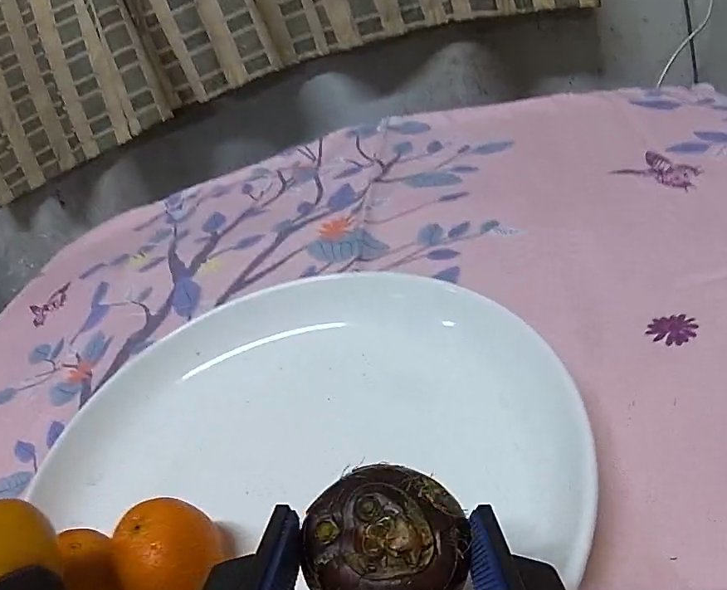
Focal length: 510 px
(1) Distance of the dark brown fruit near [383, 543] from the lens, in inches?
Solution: 4.0
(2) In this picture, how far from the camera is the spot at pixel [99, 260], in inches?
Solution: 21.4
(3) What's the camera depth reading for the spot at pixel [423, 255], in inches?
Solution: 12.9
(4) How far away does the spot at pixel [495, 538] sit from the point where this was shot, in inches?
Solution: 3.8
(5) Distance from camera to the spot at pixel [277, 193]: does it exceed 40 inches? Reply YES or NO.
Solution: NO.
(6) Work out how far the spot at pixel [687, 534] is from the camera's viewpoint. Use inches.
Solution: 5.2
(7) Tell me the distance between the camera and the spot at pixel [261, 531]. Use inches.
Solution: 7.4
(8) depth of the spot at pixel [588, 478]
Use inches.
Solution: 5.3
